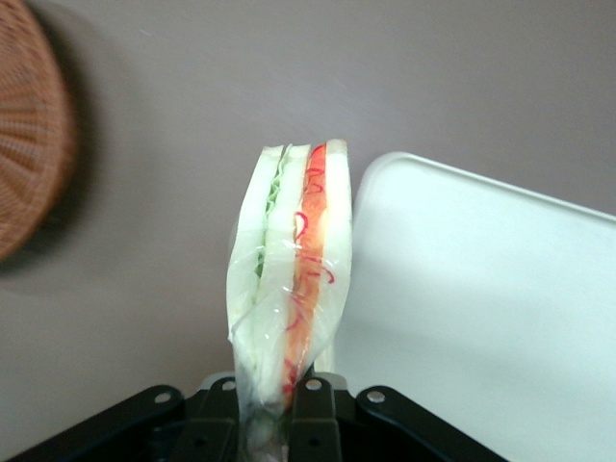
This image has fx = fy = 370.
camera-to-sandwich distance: 14.3 centimeters
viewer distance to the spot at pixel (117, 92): 36.2 centimeters
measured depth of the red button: not in this picture
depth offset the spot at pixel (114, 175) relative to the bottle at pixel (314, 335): no bottle in view
